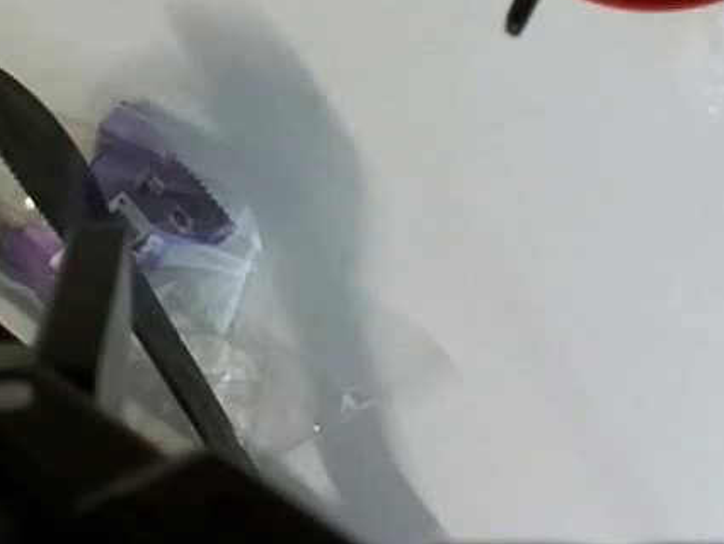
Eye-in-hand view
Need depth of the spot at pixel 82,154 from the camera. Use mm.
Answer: About 346 millimetres.
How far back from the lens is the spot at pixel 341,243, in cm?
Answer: About 38.8 centimetres.
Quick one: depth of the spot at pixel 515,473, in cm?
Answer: About 45.6 centimetres.
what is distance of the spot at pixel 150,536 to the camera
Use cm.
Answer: About 9.0 centimetres.
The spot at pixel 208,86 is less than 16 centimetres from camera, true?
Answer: No.
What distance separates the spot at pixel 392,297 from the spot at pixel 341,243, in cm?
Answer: About 2.7 centimetres.
